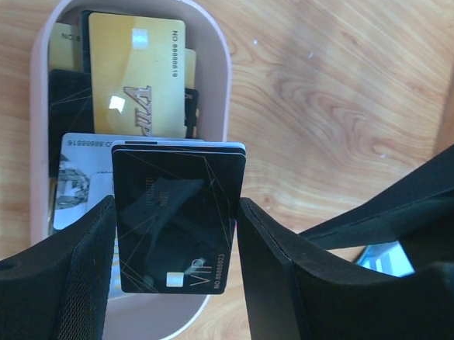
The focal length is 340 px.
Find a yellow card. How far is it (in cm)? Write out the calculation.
Location: (66, 33)
Edge pixels: (65, 24), (65, 69)
Span in the image = 69 - 24 = 45 px
Physical span: about 2.2 cm
Depth = focal length * physical span / span in the image = 340 * 2.2 / 45 = 16.6 cm
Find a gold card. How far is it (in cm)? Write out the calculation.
Location: (136, 43)
Edge pixels: (136, 16), (136, 134)
Span in the image = 134 - 16 = 118 px
Physical span: about 6.1 cm
Depth = focal length * physical span / span in the image = 340 * 6.1 / 118 = 17.6 cm
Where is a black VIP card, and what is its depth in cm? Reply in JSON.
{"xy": [178, 184], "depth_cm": 14.0}
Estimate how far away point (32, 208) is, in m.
0.17
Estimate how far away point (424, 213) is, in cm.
14.8
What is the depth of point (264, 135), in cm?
27.1
